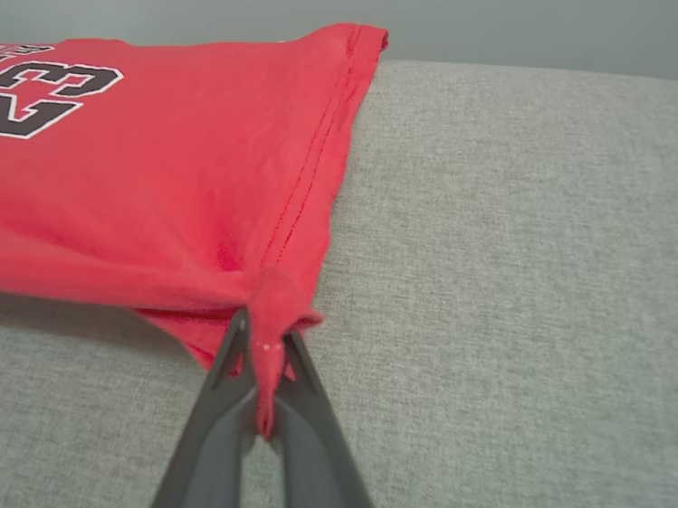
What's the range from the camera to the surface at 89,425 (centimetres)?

Close to 12.1 cm.

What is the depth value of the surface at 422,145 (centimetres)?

Looks like 20.6 cm.

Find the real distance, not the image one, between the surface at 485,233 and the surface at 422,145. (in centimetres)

5.1 cm or so.

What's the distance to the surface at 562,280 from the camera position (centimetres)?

About 17.1 cm.

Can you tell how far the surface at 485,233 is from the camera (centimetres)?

The depth is 18.0 cm.

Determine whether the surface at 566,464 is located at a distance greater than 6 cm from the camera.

yes

